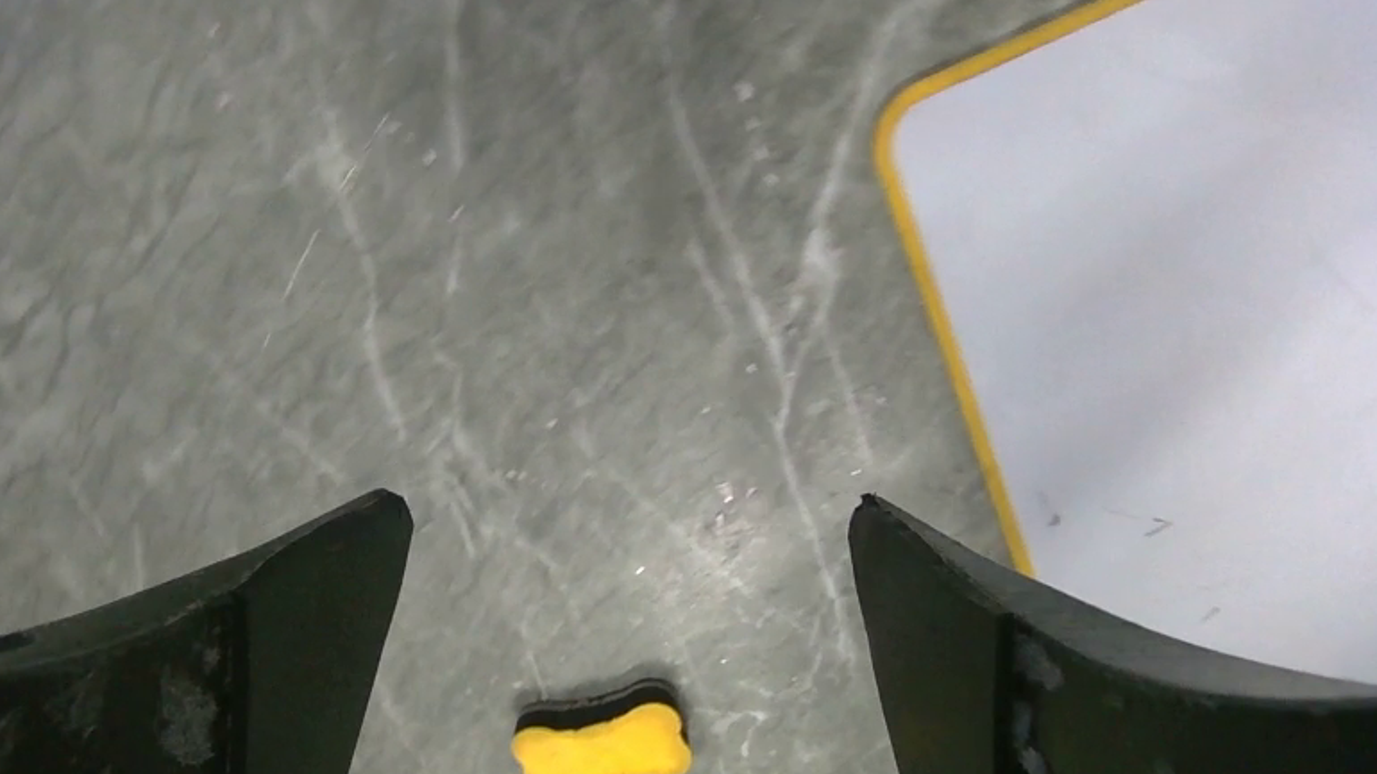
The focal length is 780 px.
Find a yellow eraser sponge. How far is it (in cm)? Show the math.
Pixel: (603, 740)
Endpoints: (517, 758), (684, 724)
Apparent span = sqrt((684 - 517)^2 + (758 - 724)^2) = 170 px
Real span ≈ 7.2 cm
Distance = focal length * real span / apparent span = 780 * 7.2 / 170 = 33.0 cm
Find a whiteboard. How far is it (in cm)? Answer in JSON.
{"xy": [1150, 174], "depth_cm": 26.0}
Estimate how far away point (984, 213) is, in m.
0.266
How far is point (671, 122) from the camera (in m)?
0.264
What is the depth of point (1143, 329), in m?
0.275
